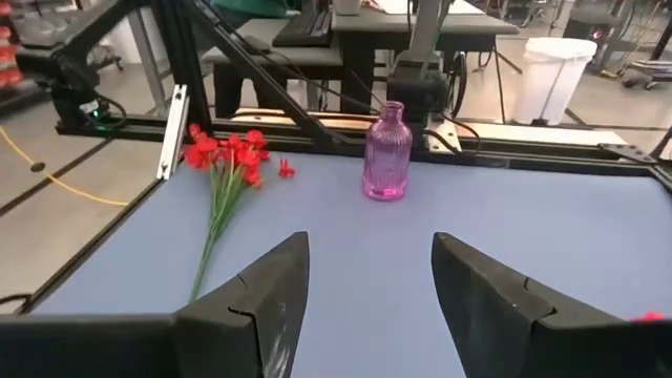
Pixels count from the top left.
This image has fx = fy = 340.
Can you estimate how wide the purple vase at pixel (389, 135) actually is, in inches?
2.3
